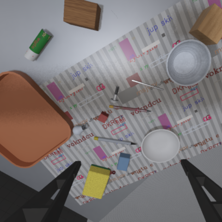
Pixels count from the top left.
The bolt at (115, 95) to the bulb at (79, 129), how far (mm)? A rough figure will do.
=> 124 millimetres
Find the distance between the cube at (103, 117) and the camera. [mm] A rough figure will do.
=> 388 millimetres
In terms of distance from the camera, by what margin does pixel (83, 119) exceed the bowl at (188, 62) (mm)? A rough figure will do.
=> 89 millimetres
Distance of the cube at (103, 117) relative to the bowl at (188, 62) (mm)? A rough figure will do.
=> 236 millimetres
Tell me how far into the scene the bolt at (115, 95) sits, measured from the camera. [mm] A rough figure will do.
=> 372 millimetres
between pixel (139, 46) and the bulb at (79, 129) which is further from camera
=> The bulb at (79, 129)
